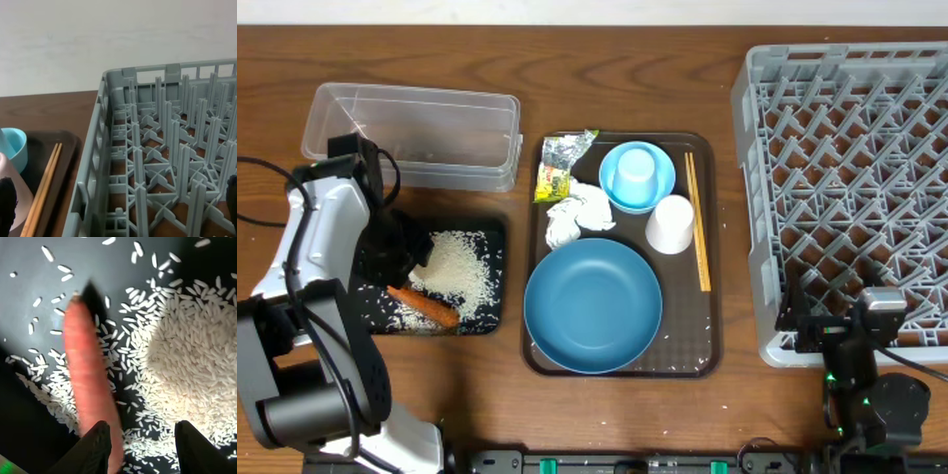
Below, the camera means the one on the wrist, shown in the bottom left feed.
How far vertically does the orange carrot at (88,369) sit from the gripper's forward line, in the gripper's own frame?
Up: 0.013 meters

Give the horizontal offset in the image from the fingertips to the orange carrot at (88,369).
Left: 0.028 meters

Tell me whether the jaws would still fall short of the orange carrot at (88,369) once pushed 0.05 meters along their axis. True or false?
False

